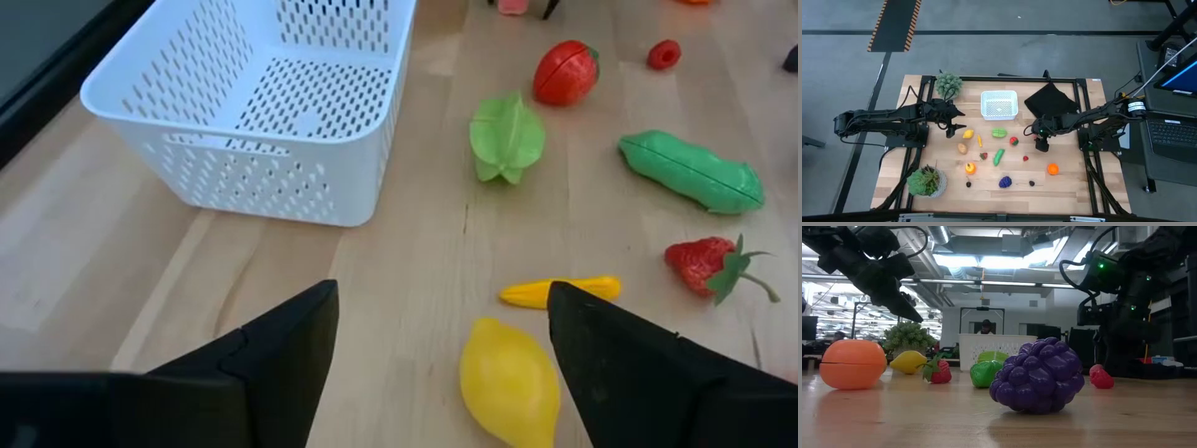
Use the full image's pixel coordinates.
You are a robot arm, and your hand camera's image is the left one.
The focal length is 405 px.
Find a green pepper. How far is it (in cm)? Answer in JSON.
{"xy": [507, 136], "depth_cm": 24.7}
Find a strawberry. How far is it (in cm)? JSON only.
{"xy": [708, 266], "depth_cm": 22.0}
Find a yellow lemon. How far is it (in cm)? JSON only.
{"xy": [511, 381], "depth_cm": 17.0}
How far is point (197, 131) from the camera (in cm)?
17.5
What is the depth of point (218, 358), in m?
0.06
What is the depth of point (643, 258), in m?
0.24
